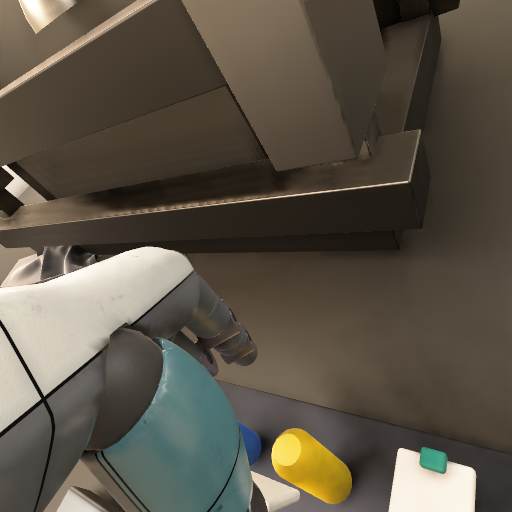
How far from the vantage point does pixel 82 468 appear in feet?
1.169

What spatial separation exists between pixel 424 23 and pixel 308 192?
13.75 inches

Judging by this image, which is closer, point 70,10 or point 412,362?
point 412,362

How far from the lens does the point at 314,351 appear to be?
317mm

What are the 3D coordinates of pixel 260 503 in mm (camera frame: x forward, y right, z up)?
(113, 1, -76)

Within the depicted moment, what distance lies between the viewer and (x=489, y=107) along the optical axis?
40.6 cm

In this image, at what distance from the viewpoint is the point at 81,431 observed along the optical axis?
0.076 metres

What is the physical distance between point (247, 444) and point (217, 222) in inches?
8.15

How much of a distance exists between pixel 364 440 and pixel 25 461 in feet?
0.761

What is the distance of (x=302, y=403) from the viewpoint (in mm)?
283

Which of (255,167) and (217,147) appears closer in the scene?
(255,167)

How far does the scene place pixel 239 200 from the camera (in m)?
0.337

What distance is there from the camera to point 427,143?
0.416 meters

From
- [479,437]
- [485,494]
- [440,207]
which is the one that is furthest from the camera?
[440,207]

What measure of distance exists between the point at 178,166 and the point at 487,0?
20.91 inches

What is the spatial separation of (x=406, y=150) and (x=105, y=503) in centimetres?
37.0

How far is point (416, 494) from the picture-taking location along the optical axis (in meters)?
0.149

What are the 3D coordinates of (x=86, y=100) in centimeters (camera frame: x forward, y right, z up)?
(30.1, -13.9, 12.7)

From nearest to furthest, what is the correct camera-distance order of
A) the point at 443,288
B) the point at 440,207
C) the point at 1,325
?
the point at 1,325 → the point at 443,288 → the point at 440,207

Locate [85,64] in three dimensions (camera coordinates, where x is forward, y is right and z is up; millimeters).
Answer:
(270, -125, 141)

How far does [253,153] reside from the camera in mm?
392

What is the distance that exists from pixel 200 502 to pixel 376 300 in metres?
0.257

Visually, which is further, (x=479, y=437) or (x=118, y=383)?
(x=479, y=437)
